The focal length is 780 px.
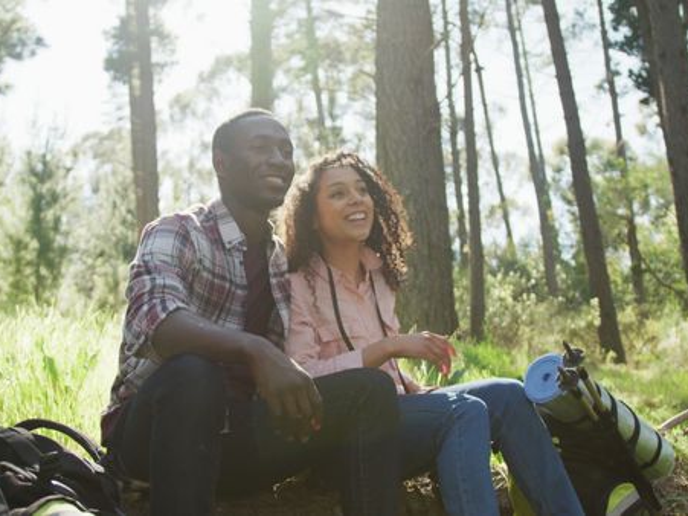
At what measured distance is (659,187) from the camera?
19743 mm

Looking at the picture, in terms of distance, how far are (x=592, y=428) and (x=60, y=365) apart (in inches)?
91.0

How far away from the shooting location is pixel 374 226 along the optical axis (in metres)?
3.09

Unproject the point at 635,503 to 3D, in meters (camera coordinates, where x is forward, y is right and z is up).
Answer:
(2.77, 1.02, -0.86)

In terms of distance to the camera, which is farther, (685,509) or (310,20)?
(310,20)

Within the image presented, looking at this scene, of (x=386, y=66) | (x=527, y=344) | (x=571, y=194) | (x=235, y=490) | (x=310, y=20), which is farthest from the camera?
(x=571, y=194)

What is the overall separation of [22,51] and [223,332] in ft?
67.1

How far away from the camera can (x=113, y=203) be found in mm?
18173

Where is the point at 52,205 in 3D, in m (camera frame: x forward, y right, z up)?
(12.56, -4.69, 0.85)

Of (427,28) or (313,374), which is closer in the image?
(313,374)

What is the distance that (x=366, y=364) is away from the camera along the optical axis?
249 centimetres

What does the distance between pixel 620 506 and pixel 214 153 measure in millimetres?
1870

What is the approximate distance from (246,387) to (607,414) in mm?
1231

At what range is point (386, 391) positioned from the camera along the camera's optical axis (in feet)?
7.17

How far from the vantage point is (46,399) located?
3.21 m

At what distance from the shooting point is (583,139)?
1162 centimetres

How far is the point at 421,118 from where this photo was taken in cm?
599

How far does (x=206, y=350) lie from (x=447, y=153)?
79.2ft

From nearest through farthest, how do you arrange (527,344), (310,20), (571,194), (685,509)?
(685,509)
(527,344)
(310,20)
(571,194)

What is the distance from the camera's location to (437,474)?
8.22 ft

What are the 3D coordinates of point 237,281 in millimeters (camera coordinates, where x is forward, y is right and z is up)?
(2513, -343, -76)

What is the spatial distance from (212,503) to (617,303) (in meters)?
20.6

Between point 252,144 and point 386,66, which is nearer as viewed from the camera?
point 252,144
